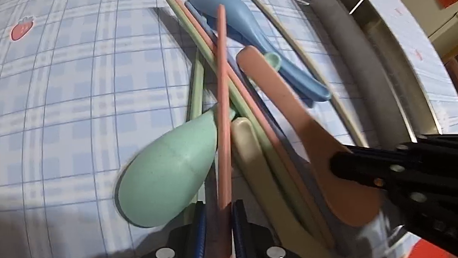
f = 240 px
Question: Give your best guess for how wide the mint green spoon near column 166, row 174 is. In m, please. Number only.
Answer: 0.036

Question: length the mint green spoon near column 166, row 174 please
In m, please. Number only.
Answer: 0.072

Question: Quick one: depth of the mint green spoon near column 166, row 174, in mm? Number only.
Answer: 116

